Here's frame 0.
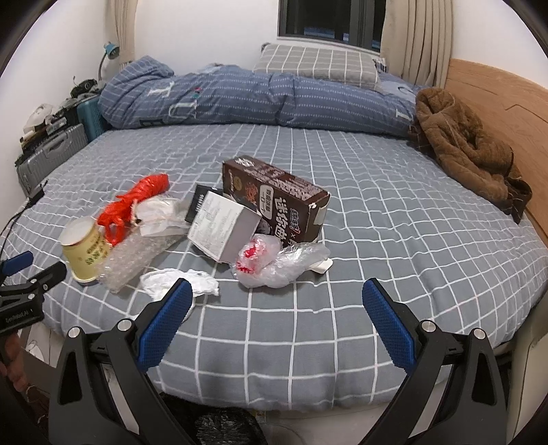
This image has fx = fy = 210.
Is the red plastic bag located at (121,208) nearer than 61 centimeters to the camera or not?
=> yes
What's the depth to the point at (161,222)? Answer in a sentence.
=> From where the picture was taken, the point at (161,222) is about 25.9 centimeters away.
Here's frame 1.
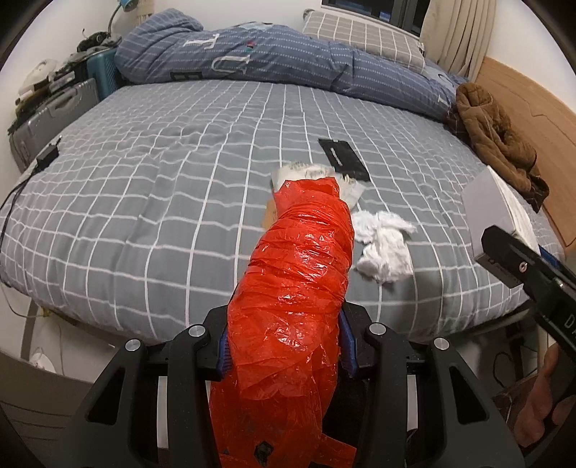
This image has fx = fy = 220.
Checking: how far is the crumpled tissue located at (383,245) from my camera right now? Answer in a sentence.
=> The range from the camera to the crumpled tissue located at (383,245) is 21.2 centimeters.
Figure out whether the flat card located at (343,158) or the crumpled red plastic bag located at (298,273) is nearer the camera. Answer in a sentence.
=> In the comparison between the crumpled red plastic bag located at (298,273) and the flat card located at (343,158), the closer to the camera is the crumpled red plastic bag.
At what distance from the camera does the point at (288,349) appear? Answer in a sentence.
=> The z-distance from the camera to the point at (288,349) is 6.9 centimeters.
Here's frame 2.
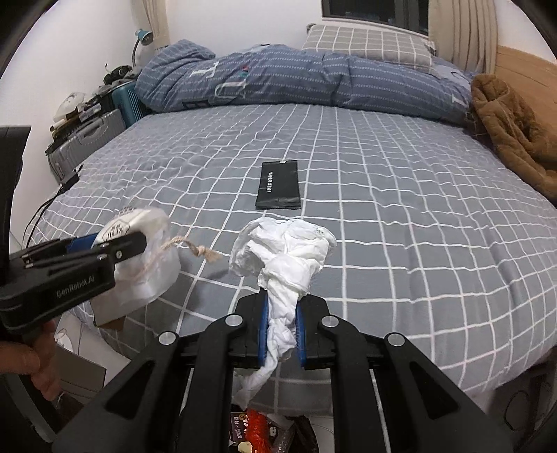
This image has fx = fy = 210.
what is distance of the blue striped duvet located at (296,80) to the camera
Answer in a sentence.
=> From the viewpoint of this photo, the blue striped duvet located at (296,80) is 64.9 centimeters away.
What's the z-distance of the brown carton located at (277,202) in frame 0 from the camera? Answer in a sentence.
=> The camera depth at the brown carton located at (277,202) in frame 0 is 23.7 centimeters.
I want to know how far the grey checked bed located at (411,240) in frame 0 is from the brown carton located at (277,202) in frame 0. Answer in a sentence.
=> The actual distance between the grey checked bed located at (411,240) in frame 0 and the brown carton located at (277,202) in frame 0 is close to 24.5 centimeters.
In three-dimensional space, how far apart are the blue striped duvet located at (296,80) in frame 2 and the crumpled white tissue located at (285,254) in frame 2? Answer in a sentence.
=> The distance from the blue striped duvet located at (296,80) in frame 2 to the crumpled white tissue located at (285,254) in frame 2 is 77.0 centimeters.
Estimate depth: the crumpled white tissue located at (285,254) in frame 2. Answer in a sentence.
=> Measured from the camera, the crumpled white tissue located at (285,254) in frame 2 is 10.7 centimeters away.
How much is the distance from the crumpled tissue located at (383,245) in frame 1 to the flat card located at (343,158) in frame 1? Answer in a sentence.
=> The estimated distance from the flat card located at (343,158) in frame 1 to the crumpled tissue located at (383,245) in frame 1 is 19.9 centimeters.
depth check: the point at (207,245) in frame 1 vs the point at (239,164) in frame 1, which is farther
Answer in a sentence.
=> When the point at (207,245) in frame 1 and the point at (239,164) in frame 1 are compared by camera distance, the farther is the point at (239,164) in frame 1.
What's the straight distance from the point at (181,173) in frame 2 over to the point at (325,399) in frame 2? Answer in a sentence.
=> The distance from the point at (181,173) in frame 2 to the point at (325,399) in frame 2 is 40.9 centimeters.
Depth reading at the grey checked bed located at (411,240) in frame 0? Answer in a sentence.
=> The depth of the grey checked bed located at (411,240) in frame 0 is 31.0 centimeters.
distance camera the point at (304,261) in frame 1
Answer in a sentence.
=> The estimated depth of the point at (304,261) in frame 1 from the camera is 8.8 centimeters.
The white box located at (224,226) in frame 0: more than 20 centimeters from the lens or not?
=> yes
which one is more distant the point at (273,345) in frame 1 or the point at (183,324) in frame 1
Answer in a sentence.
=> Of the point at (273,345) in frame 1 and the point at (183,324) in frame 1, the one farther from the camera is the point at (183,324) in frame 1.
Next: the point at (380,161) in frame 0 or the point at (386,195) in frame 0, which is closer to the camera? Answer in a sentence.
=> Of the point at (380,161) in frame 0 and the point at (386,195) in frame 0, the camera is closer to the point at (386,195) in frame 0.
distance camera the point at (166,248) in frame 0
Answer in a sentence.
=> The camera depth at the point at (166,248) in frame 0 is 26.0 centimeters.
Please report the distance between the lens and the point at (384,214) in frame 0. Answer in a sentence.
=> The camera depth at the point at (384,214) in frame 0 is 36.0 centimeters.
